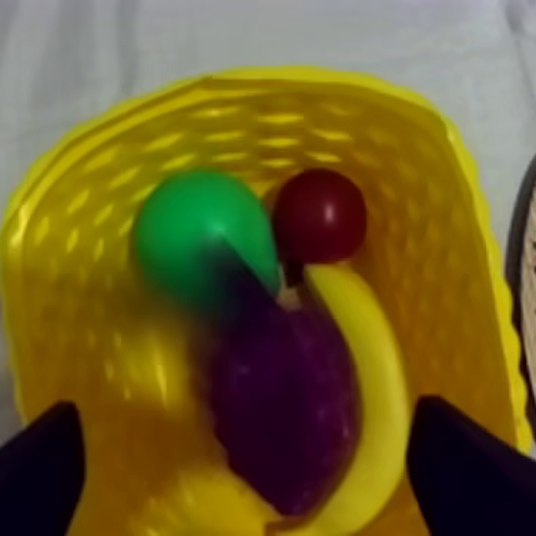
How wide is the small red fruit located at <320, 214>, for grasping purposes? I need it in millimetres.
46 millimetres

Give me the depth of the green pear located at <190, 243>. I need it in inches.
9.5 inches

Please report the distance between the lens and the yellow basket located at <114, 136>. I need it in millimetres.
215 millimetres

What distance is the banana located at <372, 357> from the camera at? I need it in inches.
10.1 inches

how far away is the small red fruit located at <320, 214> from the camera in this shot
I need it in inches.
10.1 inches

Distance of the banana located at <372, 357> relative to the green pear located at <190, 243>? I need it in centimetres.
10.2 centimetres

